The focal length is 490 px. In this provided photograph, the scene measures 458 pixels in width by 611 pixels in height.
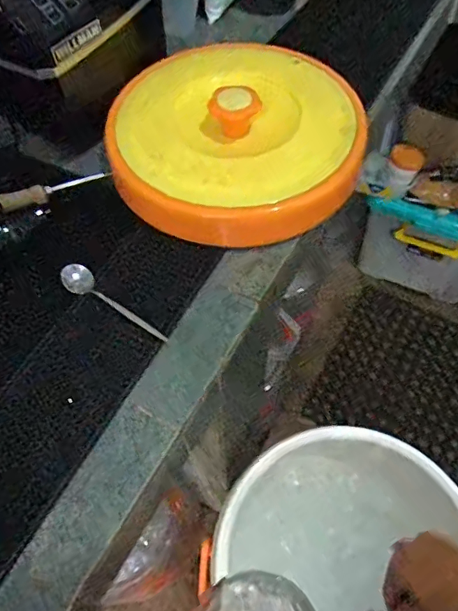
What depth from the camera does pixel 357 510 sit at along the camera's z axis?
0.66 meters

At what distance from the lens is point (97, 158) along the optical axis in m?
0.61

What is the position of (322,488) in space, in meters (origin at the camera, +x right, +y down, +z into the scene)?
(0.129, 0.253, 0.673)

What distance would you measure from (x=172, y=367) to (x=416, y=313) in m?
1.34

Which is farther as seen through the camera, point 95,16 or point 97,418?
point 95,16

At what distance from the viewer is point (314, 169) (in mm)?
550

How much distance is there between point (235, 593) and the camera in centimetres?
33.5

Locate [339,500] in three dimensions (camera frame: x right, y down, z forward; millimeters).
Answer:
(150, 267, 664)

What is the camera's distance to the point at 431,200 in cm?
132.7

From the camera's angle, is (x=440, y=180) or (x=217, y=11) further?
(x=440, y=180)

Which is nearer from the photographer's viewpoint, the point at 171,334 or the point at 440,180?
the point at 171,334

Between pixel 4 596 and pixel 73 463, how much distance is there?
104 mm

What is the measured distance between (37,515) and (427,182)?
1262 mm

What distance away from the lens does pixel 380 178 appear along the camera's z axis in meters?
1.34

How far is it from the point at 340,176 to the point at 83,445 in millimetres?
366

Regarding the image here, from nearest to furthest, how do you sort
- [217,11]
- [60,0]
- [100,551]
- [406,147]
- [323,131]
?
[100,551]
[60,0]
[323,131]
[217,11]
[406,147]

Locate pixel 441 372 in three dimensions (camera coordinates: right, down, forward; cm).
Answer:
(26.0, 8.2, 59.7)

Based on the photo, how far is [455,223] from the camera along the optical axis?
1.35 metres

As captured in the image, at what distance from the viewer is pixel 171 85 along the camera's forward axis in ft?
1.98

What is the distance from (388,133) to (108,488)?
1178mm

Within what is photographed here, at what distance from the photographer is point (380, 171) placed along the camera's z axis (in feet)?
4.38

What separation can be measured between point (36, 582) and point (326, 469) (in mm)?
413

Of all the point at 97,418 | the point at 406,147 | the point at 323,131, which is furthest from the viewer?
the point at 406,147
